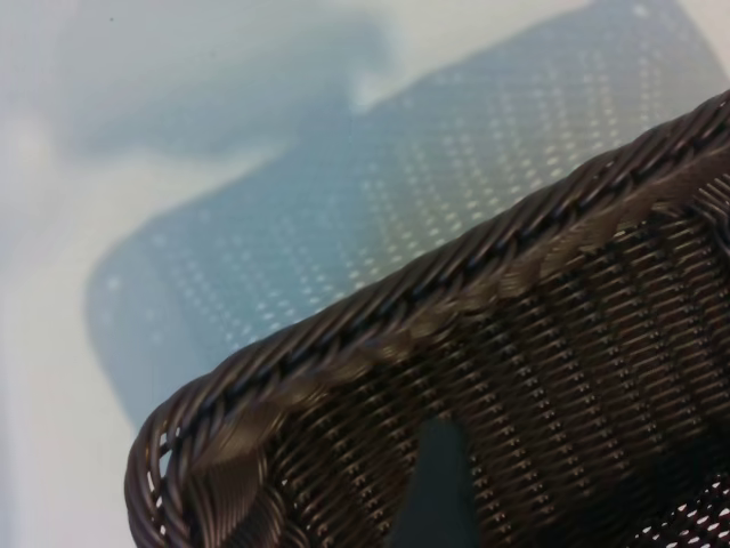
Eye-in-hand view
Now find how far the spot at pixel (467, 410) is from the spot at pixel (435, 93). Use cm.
14.1 cm.
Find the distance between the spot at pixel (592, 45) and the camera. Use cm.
26.6 cm.
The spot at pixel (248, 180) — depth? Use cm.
26.5 cm.
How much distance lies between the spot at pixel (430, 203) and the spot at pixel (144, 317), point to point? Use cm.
13.8 cm.
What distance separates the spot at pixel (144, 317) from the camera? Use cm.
26.1 cm.
